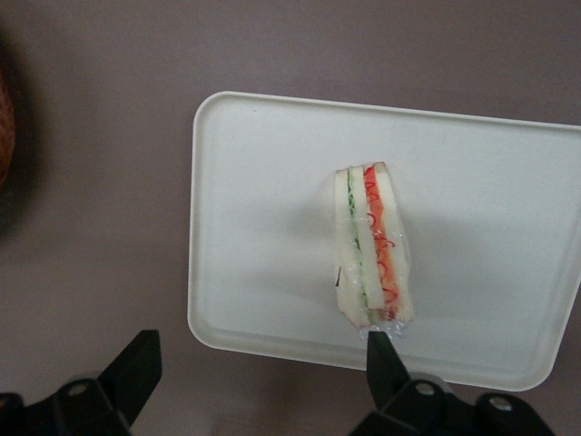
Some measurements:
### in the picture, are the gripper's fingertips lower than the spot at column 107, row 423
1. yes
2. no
2

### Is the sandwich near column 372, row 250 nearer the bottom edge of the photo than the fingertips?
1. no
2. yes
1

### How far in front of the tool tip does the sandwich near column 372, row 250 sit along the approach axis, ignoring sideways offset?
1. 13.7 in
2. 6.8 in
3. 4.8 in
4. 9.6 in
3

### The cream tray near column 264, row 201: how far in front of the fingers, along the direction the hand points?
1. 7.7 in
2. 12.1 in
1

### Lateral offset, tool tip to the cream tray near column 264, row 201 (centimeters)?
Left: 1.5 cm

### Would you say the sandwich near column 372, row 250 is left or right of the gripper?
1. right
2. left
1

